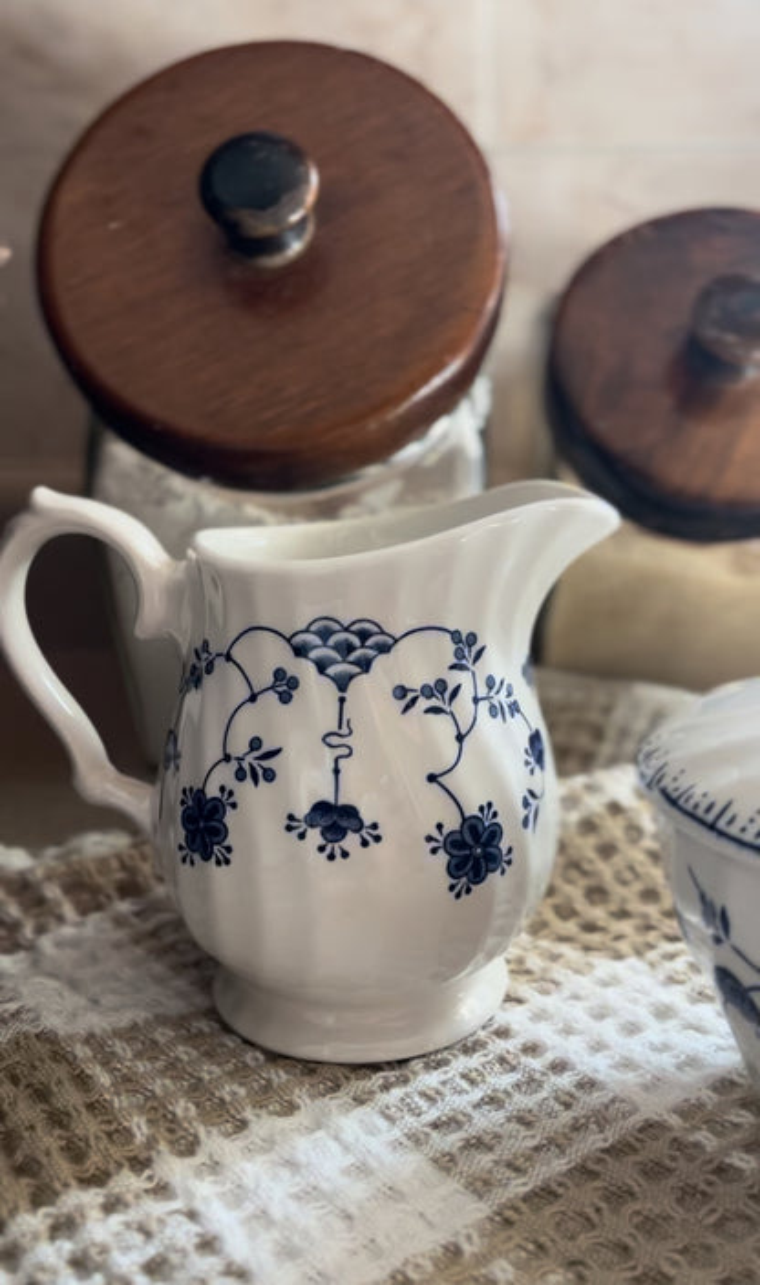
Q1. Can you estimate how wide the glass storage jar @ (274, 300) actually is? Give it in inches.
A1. Around 3.9 in

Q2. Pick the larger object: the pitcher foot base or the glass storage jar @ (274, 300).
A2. The glass storage jar

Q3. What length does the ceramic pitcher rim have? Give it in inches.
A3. Around 3.2 in

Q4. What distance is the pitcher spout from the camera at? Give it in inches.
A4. Around 15.2 in

